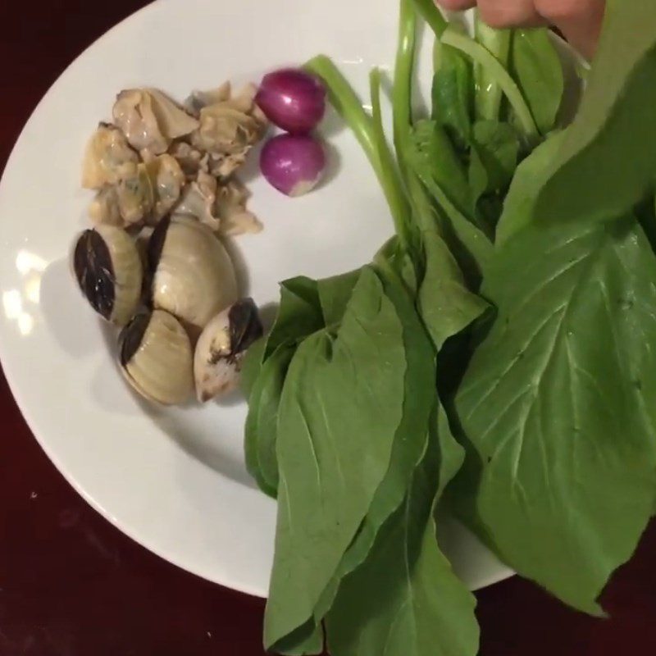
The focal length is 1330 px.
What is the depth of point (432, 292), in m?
0.547
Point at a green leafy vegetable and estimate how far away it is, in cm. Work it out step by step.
Location: (334, 448)
Edges: (275, 644), (373, 271)
Size in pixels = √((373 − 275)² + (644 − 271)²) = 386 px
Actual size ≈ 15.5 cm
Depth = focal length × actual size ÷ size in pixels = 1330 × 15.5 ÷ 386 = 53.4 cm
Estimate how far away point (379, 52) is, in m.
0.653
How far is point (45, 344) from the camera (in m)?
0.618
